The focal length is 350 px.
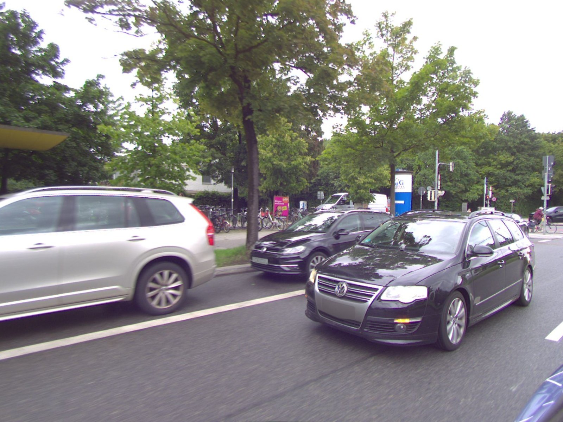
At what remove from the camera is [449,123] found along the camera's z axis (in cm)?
1239

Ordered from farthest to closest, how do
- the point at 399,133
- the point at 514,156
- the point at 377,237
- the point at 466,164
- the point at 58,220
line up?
the point at 514,156 → the point at 466,164 → the point at 399,133 → the point at 377,237 → the point at 58,220

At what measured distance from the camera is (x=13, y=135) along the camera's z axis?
42.8ft

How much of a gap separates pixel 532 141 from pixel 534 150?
1655 millimetres

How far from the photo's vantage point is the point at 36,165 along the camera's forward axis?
2001cm

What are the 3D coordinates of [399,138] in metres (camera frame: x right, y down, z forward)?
(4.16, -2.46, 12.31)

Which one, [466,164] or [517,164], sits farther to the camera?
[517,164]

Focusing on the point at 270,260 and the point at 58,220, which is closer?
the point at 58,220

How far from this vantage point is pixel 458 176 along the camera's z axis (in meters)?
48.9

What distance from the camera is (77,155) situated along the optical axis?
1941cm

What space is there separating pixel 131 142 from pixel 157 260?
446 inches

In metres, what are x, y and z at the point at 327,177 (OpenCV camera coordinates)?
(8.52, -6.05, 64.77)

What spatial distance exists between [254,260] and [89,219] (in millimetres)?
3759

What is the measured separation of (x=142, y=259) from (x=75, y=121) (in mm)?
18090

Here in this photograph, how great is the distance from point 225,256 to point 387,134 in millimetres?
7905

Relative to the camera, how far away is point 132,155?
14.3m

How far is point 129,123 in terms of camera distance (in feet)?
43.5

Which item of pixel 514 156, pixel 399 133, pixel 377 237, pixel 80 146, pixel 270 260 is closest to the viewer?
pixel 377 237

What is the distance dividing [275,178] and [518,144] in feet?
165

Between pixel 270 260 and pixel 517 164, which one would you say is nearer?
pixel 270 260

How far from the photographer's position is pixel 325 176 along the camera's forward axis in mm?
63201

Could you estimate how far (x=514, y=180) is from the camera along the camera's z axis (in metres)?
51.8

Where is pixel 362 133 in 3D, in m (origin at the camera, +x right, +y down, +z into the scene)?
(2.90, -2.68, 12.49)
